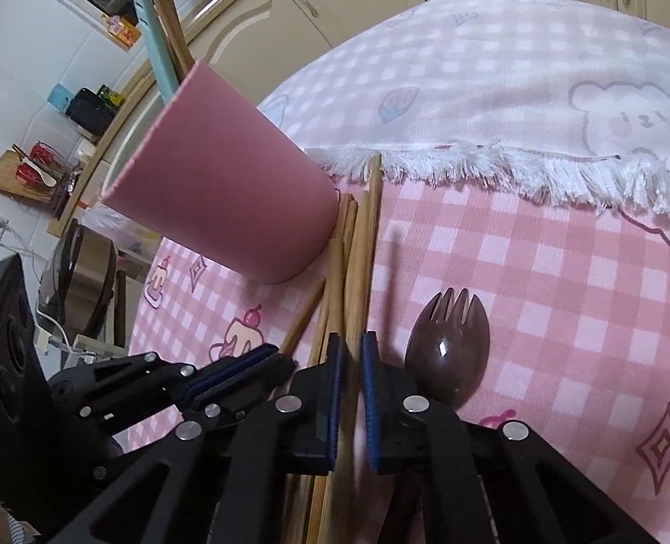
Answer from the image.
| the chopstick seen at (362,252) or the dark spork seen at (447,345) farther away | chopstick |
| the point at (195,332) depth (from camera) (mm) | 219 |
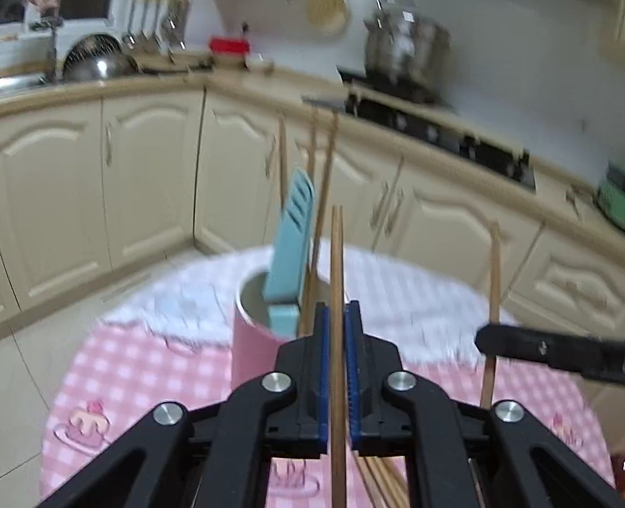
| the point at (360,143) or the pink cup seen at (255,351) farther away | point at (360,143) |
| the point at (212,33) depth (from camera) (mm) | 1599 |
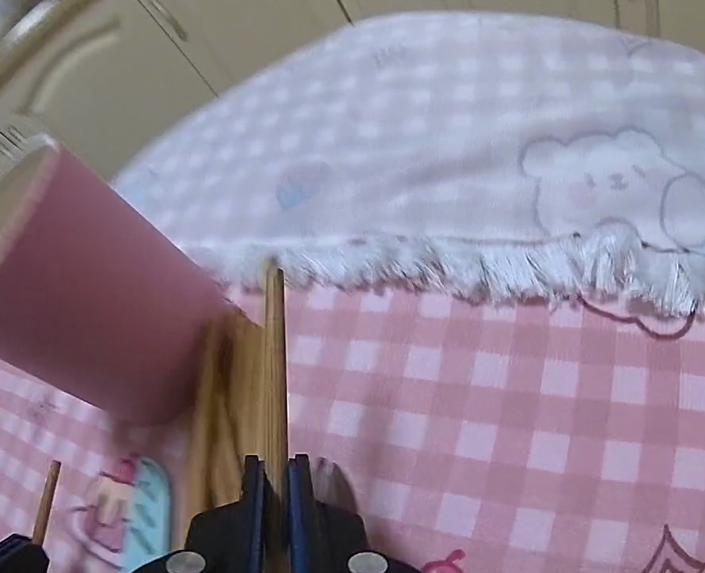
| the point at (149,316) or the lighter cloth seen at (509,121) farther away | lighter cloth seen at (509,121) |
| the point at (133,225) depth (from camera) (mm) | 167 |
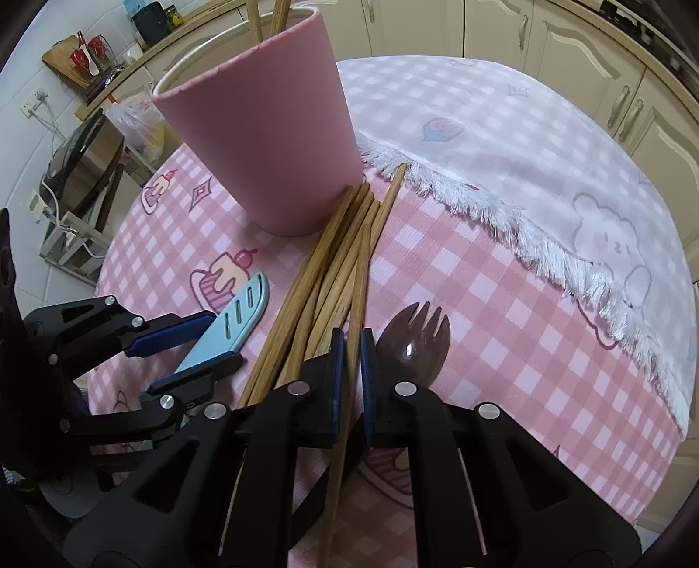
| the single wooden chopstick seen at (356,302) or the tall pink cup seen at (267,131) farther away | single wooden chopstick |
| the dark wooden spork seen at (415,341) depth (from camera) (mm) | 122 |
